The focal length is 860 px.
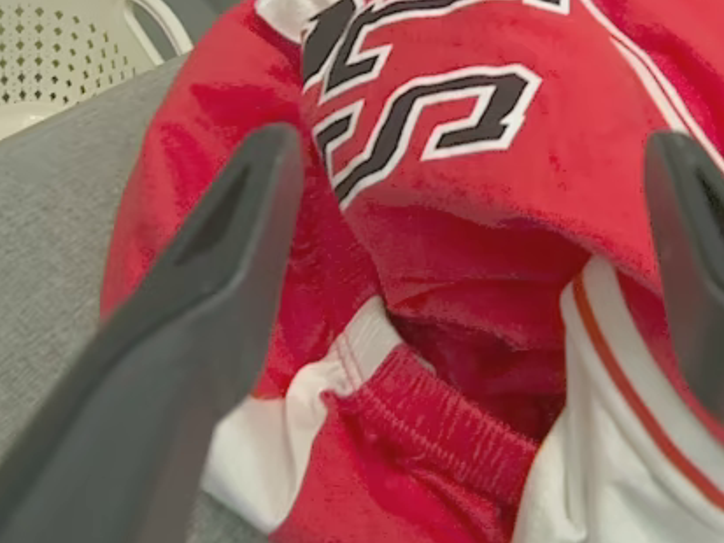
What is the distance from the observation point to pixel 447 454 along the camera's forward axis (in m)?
0.207

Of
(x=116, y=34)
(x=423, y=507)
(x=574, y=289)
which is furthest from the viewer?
(x=116, y=34)

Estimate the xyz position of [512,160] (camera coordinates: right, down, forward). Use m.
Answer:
(0.029, -0.021, 0.161)

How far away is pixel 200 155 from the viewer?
0.247m

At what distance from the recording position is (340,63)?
19.8cm

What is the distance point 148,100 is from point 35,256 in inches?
2.99

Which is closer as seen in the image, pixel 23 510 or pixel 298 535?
pixel 23 510

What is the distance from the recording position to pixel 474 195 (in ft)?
0.531

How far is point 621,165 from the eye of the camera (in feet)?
0.527

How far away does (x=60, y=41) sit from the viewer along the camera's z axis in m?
0.658

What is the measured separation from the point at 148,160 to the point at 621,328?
13.8 cm

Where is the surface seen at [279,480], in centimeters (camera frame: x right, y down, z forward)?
(-1.7, 4.5, 20.0)

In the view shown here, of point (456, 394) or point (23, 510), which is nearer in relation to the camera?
point (23, 510)

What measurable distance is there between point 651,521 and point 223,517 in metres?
0.104

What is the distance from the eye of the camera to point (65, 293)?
25.6cm

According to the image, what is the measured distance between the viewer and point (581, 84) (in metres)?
0.168

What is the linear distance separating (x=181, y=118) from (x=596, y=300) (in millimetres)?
135

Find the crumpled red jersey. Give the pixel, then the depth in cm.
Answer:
(525, 88), 16.8 cm
